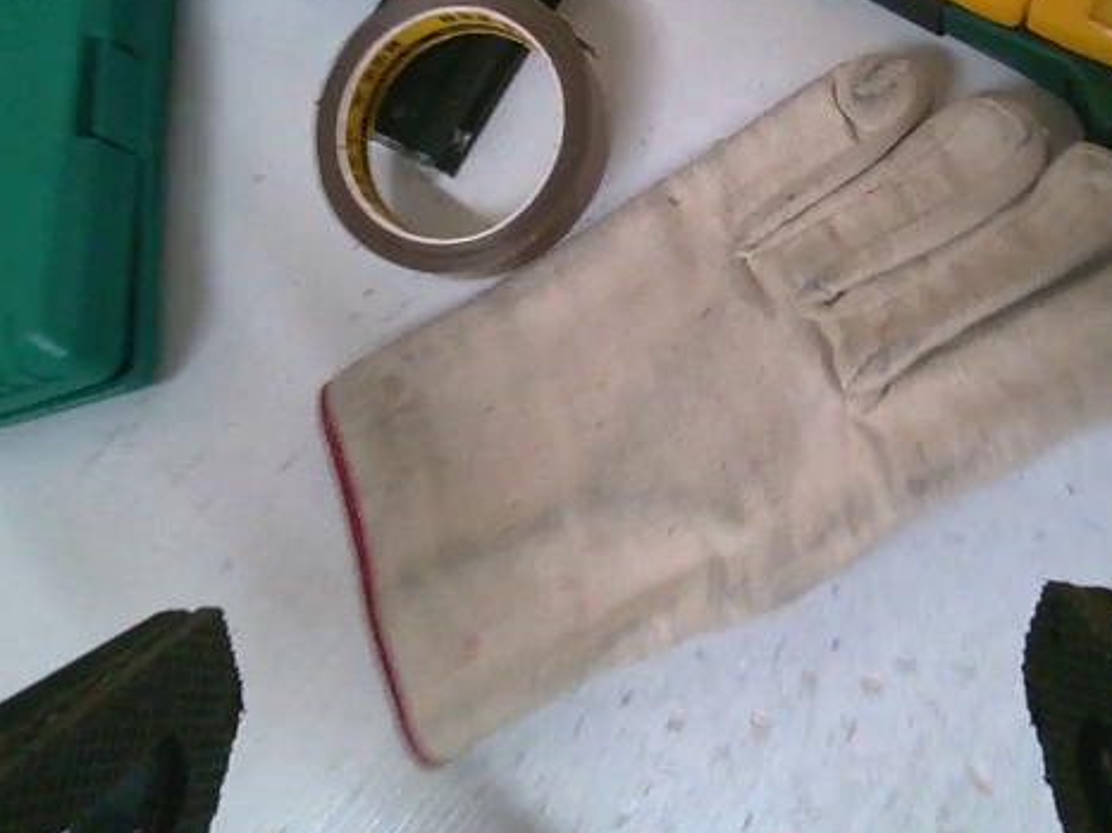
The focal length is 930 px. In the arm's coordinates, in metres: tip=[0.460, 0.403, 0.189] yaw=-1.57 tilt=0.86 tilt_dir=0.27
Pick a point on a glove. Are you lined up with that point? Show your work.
Glove: pixel (655, 435)
Where the gripper would land if it went straight down: (814, 653)
Error right in the picture ≈ -0.036 m
Error up in the picture ≈ 0.057 m
Picture right, in the arm's axes = (cos(yaw), sin(yaw)) = (cos(-1.57), sin(-1.57)) = (0.001, -1.000)
Picture up, in the arm's axes = (-sin(yaw), cos(yaw)) = (1.000, 0.001)
Move = error right × picture right + error up × picture up = -0.036 × (0.001, -1.000) + 0.057 × (1.000, 0.001) = (0.057, 0.036) m
New position = tip + move = (0.460, 0.403) + (0.057, 0.036) = (0.517, 0.439) m
Distance to move = √(0.057² + 0.036²) = 0.067 m
Lined up (within 0.02 m)? 0.067 ≥ 0.02, so no
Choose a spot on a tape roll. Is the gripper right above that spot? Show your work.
Tape roll: pixel (428, 15)
Where the gripper would land if it went straight down: (814, 653)
Error right in the picture ≈ -0.107 m
Error up in the picture ≈ 0.200 m
Picture right, in the arm's axes = (cos(yaw), sin(yaw)) = (cos(-1.57), sin(-1.57)) = (0.001, -1.000)
Picture up, in the arm's axes = (-sin(yaw), cos(yaw)) = (1.000, 0.001)
Move = error right × picture right + error up × picture up = -0.107 × (0.001, -1.000) + 0.200 × (1.000, 0.001) = (0.200, 0.107) m
New position = tip + move = (0.460, 0.403) + (0.200, 0.107) = (0.660, 0.510) m
Distance to move = √(0.200² + 0.107²) = 0.227 m
Lined up (within 0.02 m)? 0.227 ≥ 0.02, so no
